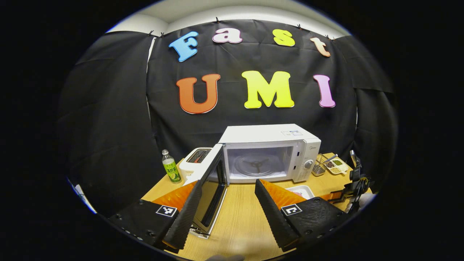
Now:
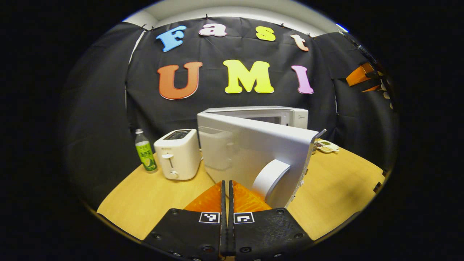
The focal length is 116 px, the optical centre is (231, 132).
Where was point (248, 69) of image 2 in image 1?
[268, 81]
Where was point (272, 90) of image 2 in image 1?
[292, 104]
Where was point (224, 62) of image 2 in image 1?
[242, 74]
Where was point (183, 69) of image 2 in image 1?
[201, 81]
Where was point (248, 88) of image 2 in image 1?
[268, 103]
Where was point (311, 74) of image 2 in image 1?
[334, 84]
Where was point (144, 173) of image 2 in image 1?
[170, 183]
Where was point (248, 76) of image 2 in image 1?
[268, 89]
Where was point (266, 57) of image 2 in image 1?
[287, 65]
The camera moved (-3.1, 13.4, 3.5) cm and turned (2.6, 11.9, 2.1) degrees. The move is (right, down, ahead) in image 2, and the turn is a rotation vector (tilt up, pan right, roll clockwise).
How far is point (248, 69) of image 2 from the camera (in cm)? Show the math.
Match in image 1: (268, 81)
Lens distortion: too large to triangulate
Estimated depth ≈ 67.4 cm
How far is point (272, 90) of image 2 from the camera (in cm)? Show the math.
Match in image 1: (292, 104)
Lens distortion: too large to triangulate
Estimated depth ≈ 71.9 cm
